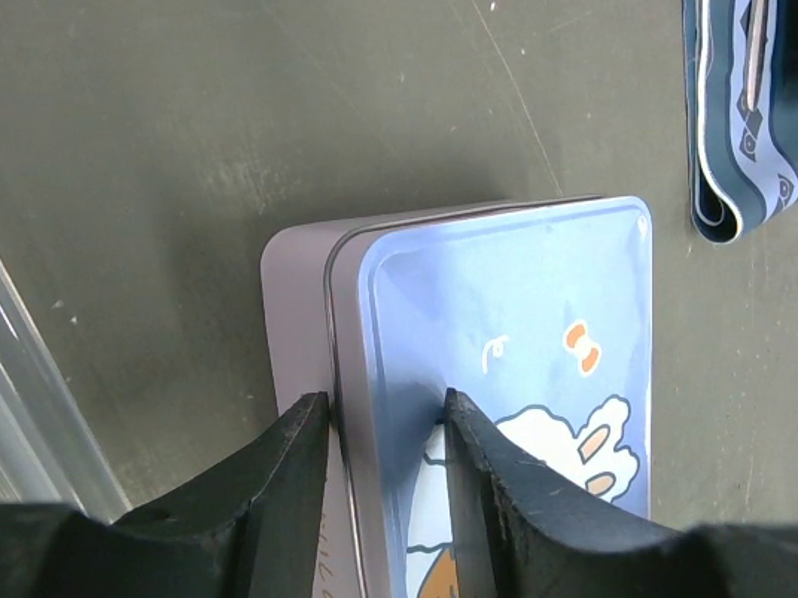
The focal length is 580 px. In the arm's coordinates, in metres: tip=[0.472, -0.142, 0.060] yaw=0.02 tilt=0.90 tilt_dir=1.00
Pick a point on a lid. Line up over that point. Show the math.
Lid: at (518, 310)
Spot straight below the gripper: (383, 407)
Gap right in the picture ≈ 0.037 m
Gap up in the picture ≈ 0.023 m
Picture right, in the arm's axes = (cos(yaw), sin(yaw)) = (cos(0.02), sin(0.02)) = (1.000, 0.020)
Picture up, in the arm's axes = (-sin(yaw), cos(yaw)) = (-0.020, 1.000)
Move = gap right × picture right + gap up × picture up = 0.037 × (1.000, 0.020) + 0.023 × (-0.020, 1.000) = (0.037, 0.024) m
New position = tip + move = (0.472, -0.142) + (0.037, 0.024) = (0.509, -0.118) m
Length of the move = √(0.037² + 0.024²) = 0.044 m
Already lined up (within 0.02 m)? 0.044 ≥ 0.02, so no
